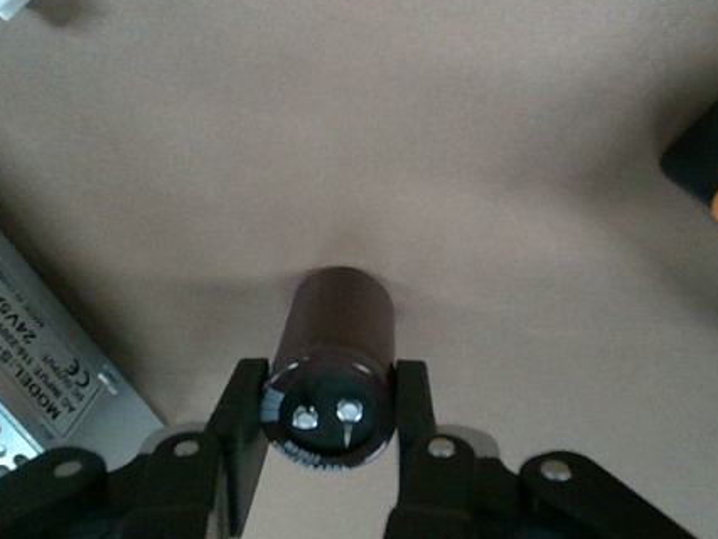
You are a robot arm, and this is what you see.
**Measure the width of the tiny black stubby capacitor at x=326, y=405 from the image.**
0.025 metres.

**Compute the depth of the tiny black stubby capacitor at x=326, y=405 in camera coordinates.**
0.136 metres.

